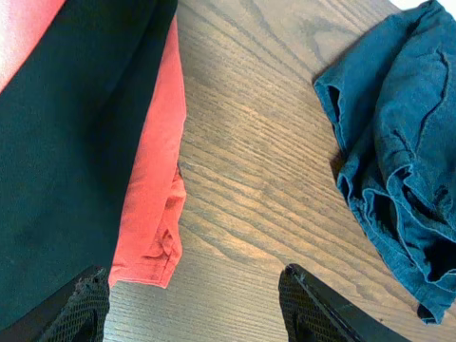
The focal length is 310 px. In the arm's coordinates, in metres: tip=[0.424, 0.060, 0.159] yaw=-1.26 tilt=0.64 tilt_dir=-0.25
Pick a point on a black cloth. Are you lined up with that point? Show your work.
Black cloth: at (6, 204)
Spot straight below the gripper: (120, 228)
Gap right in the image ~ -0.075 m
Gap up in the image ~ 0.019 m
Image right, in the arm's axes = (cos(yaw), sin(yaw)) = (cos(-1.26), sin(-1.26)) = (0.306, -0.952)
Image up, in the arm's axes = (-sin(yaw), cos(yaw)) = (0.952, 0.306)
Move = gap right * image right + gap up * image up = -0.075 * (0.306, -0.952) + 0.019 * (0.952, 0.306) = (-0.005, 0.077) m
Goal = tip + move = (0.424, 0.060) + (-0.005, 0.077) = (0.419, 0.137) m
Length of the move = sqrt((-0.005)**2 + 0.077**2) = 0.077 m
Lined up (within 0.02 m)? 0.077 >= 0.02, so no
